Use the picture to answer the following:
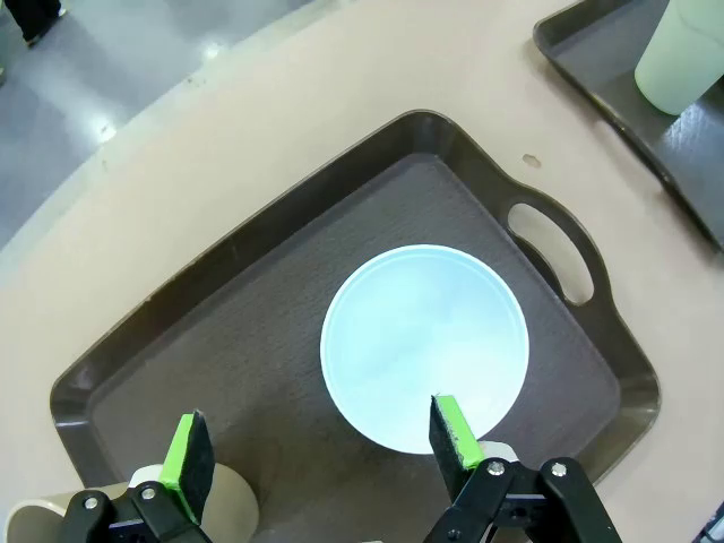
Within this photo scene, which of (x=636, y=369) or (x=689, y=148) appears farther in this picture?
(x=689, y=148)

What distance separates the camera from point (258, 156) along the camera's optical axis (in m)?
0.315

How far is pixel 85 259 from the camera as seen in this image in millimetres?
309

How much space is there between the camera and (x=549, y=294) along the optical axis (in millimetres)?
269

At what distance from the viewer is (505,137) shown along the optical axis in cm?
30.2

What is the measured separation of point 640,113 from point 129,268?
0.475 m

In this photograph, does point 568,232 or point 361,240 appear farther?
point 361,240

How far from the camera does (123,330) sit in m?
0.266

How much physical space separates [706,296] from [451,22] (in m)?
0.344

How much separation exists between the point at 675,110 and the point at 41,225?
626mm

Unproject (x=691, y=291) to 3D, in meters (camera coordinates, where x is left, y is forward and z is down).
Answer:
(-0.283, 0.261, 0.009)

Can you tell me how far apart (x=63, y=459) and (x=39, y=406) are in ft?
0.178

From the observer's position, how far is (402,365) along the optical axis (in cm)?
21.3

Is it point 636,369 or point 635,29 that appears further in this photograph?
point 635,29

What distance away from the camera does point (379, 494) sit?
9.79 inches

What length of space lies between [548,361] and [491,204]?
4.67 inches

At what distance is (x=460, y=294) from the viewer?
0.721 ft

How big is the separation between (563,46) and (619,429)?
34.2 centimetres

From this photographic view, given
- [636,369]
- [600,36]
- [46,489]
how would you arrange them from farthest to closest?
[600,36] → [46,489] → [636,369]

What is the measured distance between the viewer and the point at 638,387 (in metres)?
0.237

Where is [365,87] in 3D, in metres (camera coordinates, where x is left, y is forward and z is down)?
(-0.011, 0.322, -0.164)

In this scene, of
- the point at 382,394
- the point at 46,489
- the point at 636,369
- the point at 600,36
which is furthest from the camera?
the point at 600,36

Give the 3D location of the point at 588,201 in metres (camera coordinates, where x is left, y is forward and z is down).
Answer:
(-0.187, 0.285, -0.063)
